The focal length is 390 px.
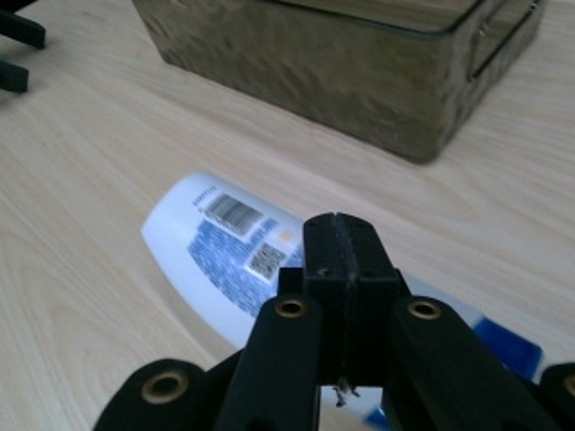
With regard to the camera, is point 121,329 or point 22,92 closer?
point 121,329

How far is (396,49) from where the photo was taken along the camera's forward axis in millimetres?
169

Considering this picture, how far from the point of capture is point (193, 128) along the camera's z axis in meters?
0.277

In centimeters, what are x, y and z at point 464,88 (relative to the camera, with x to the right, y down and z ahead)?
(9.0, -6.4, 19.6)

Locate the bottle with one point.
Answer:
(221, 237)

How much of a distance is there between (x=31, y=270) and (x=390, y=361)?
0.230 metres

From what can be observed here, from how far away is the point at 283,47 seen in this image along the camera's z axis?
0.220m

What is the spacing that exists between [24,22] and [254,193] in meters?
0.346

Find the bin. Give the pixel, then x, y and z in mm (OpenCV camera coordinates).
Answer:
(320, 81), at (19, -75, 219)

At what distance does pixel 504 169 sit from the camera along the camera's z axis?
0.201m

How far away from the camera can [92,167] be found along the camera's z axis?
27.4 cm

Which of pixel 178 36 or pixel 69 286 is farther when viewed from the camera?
pixel 178 36

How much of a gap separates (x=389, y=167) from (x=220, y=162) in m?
0.105

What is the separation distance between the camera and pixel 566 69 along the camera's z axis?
0.235 metres

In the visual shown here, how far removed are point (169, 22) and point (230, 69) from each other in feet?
0.197

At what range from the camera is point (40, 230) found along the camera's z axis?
0.247m

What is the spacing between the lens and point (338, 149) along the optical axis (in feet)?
0.769

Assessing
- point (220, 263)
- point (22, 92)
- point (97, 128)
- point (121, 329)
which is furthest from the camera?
point (22, 92)

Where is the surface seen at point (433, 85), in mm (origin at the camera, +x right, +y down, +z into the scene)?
(66, -59, 174)
